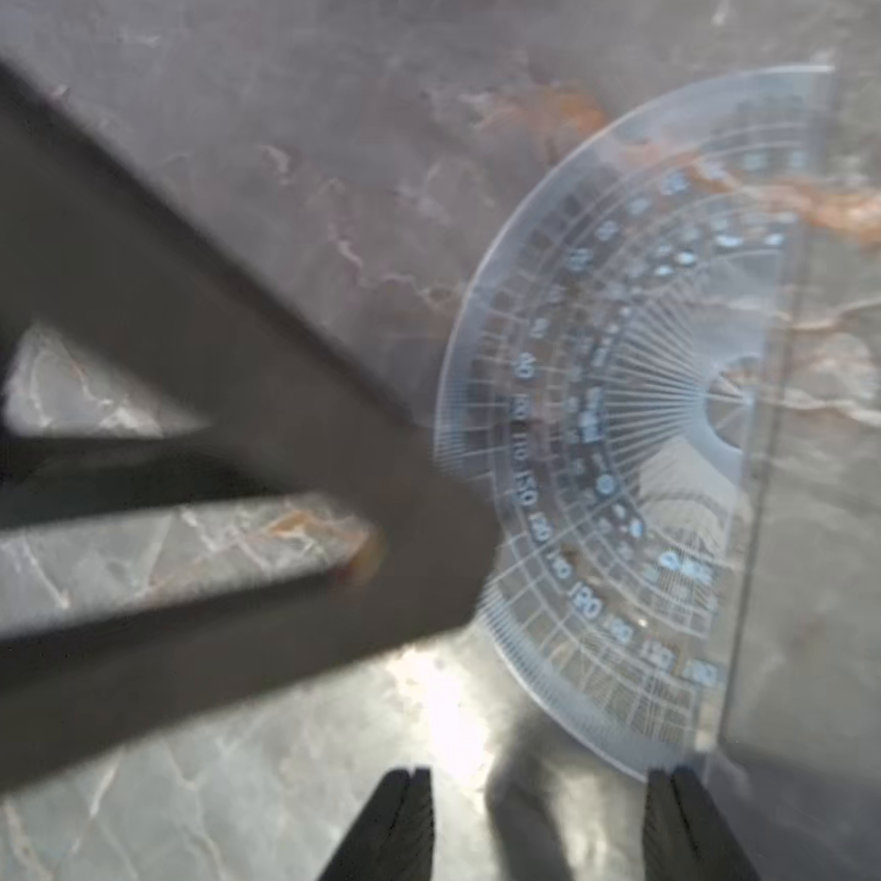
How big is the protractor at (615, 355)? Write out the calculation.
Physical size ~ 9.7 cm
Edge pixels: (551, 715), (662, 97)
Size in the image = sqrt((662 - 551)**2 + (715 - 97)**2) = 628 px
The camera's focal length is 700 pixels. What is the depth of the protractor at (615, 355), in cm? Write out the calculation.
Distance from the camera = focal length * physical size / size in the image = 700 * 9.7 / 628 = 10.8 cm
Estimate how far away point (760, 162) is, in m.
0.112
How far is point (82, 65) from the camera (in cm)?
18.7
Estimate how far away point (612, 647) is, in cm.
10.5
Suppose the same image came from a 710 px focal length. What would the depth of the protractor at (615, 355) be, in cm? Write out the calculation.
Distance from the camera = focal length * physical size / size in the image = 710 * 9.7 / 628 = 11.0 cm
